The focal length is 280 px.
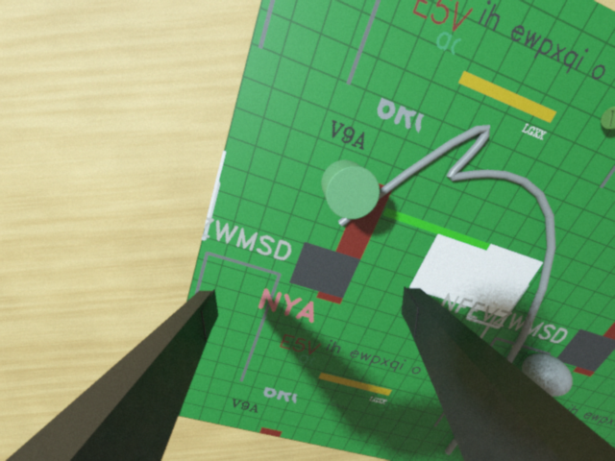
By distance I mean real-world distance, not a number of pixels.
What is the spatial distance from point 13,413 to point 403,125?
341mm

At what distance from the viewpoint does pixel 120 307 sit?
18.7cm

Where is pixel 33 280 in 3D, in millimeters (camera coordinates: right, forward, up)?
(-172, 178, -32)

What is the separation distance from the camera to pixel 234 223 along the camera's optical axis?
16.8cm

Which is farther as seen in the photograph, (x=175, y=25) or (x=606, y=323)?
(x=606, y=323)

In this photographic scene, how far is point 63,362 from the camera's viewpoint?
0.200m

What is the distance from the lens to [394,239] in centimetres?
17.5

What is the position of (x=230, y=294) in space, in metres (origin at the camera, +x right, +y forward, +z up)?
(-0.050, 0.185, -0.041)

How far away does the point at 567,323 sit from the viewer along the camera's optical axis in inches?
7.93

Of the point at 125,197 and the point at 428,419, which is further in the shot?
the point at 428,419

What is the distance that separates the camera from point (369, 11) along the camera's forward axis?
135 millimetres

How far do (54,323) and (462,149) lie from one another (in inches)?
10.94

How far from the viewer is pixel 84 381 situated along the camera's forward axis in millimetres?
206

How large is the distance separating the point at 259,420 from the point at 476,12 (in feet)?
0.964

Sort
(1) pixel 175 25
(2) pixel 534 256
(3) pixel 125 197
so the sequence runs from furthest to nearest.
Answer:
(2) pixel 534 256 > (3) pixel 125 197 > (1) pixel 175 25

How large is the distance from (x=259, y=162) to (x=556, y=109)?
163 mm

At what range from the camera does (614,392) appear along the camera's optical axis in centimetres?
22.6
